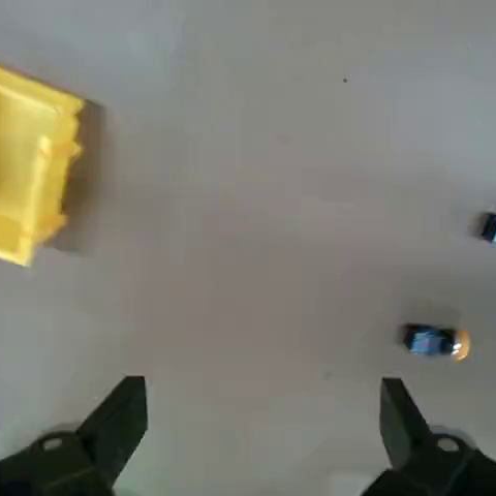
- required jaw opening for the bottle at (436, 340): 39 millimeters
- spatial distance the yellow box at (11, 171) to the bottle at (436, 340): 565 millimeters
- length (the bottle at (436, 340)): 99 millimeters
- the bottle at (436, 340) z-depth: 540 millimeters
